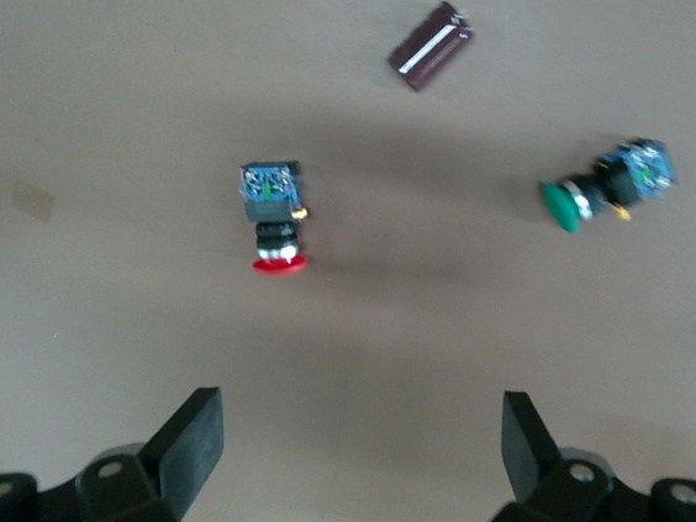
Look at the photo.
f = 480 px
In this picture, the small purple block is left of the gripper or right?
Right.
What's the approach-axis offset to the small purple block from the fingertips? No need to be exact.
15 centimetres.
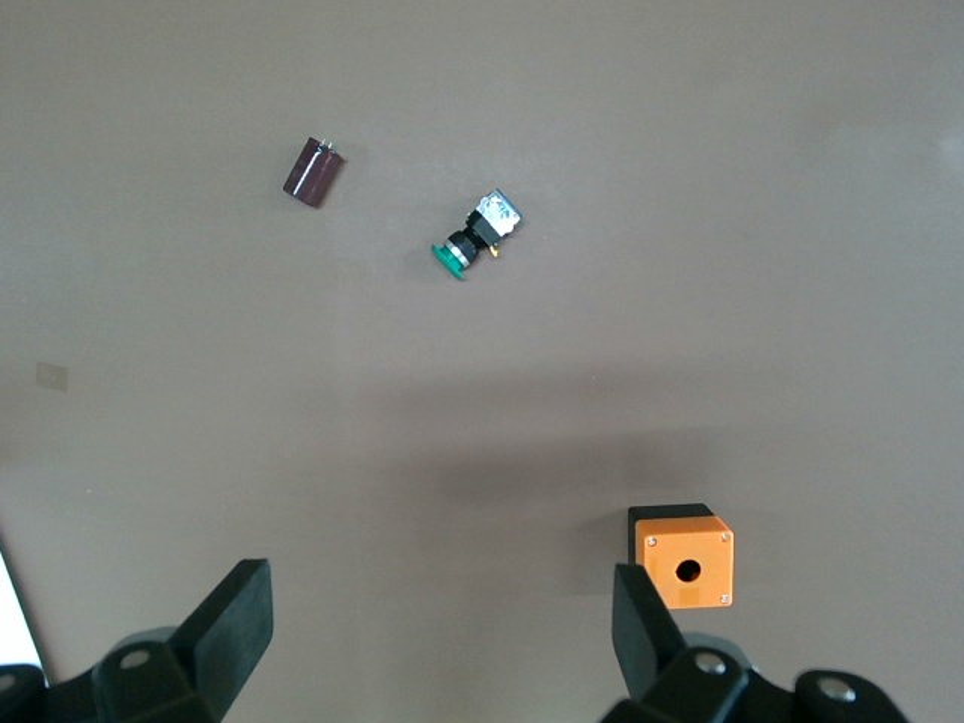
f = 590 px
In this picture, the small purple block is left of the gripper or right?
Left.
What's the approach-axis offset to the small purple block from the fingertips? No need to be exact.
36 centimetres.
